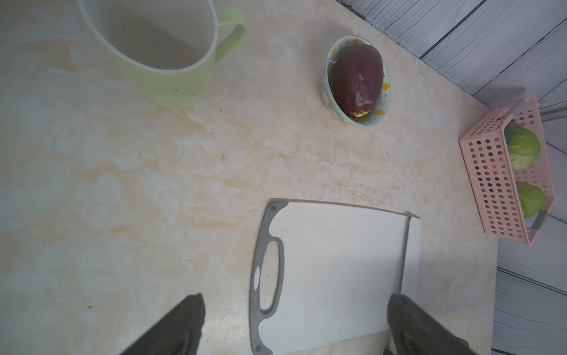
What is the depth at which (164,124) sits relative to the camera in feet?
0.739

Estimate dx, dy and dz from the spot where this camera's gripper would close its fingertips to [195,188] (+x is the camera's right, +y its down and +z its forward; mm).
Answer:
(-111, -46, 143)

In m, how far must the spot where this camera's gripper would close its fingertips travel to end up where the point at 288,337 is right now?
0.248

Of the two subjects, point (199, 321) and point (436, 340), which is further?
point (199, 321)

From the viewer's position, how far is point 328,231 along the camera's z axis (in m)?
0.319

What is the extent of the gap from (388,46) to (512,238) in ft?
1.712

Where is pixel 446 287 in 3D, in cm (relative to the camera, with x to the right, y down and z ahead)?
(36.9, 22.2, 46.1)

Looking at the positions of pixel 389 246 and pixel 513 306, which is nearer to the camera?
pixel 389 246

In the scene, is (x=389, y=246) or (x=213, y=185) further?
(x=389, y=246)

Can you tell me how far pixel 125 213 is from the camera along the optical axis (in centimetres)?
21.0

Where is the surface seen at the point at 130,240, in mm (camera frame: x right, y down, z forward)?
(-169, 56, 211)

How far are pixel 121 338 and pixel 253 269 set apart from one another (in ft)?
0.487

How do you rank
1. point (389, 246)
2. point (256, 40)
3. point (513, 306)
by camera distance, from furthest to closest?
point (513, 306)
point (389, 246)
point (256, 40)

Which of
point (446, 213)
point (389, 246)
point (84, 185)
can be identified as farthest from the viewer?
point (446, 213)

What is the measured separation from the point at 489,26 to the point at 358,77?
0.348m

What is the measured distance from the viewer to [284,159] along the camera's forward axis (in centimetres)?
28.9

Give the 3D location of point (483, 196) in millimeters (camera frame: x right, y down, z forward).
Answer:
(489, 26, 497)

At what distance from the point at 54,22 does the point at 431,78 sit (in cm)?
60.4

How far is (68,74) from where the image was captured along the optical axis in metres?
0.192

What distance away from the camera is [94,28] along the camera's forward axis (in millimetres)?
125

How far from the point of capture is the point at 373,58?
0.859ft

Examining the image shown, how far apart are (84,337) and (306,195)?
11.10 inches

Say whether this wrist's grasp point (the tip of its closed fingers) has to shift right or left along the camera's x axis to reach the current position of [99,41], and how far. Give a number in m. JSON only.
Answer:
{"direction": "left", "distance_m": 0.121}

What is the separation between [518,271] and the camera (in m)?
0.585

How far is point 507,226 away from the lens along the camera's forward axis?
1.577 feet

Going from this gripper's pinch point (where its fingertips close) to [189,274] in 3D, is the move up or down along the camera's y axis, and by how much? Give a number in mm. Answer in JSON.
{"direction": "down", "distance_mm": 49}

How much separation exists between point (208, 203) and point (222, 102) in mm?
121
